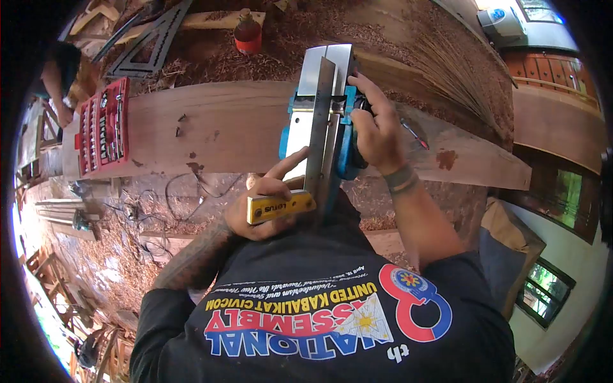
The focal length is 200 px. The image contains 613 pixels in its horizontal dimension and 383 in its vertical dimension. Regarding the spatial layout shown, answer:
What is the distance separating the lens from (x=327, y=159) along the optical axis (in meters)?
0.325

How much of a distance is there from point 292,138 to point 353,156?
0.120 m

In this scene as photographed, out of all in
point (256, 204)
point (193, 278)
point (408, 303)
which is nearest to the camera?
point (408, 303)

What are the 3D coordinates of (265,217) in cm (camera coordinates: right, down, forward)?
(-6.6, 2.8, 26.2)

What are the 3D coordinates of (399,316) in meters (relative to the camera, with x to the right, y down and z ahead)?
(0.085, 0.119, 0.157)

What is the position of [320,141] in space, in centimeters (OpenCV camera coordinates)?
(1.0, -9.0, 31.5)

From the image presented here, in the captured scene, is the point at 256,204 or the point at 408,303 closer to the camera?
the point at 408,303

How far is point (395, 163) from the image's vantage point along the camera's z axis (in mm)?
281

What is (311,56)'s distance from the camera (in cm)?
31.0

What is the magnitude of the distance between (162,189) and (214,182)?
0.463m

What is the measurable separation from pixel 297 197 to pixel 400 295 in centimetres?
20.1

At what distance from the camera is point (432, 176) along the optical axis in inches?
23.18

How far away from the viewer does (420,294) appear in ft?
0.585

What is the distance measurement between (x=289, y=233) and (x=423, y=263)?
0.849ft

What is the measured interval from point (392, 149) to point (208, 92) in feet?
1.366

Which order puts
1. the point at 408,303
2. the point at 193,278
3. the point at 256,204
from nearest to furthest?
the point at 408,303 → the point at 256,204 → the point at 193,278

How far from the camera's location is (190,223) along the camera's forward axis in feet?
4.248

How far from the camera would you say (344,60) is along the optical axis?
0.277 m

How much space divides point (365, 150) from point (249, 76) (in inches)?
16.27

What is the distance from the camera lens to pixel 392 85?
0.556 metres

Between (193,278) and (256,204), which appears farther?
(193,278)

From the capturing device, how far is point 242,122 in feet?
1.344

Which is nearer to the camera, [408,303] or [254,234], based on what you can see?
[408,303]
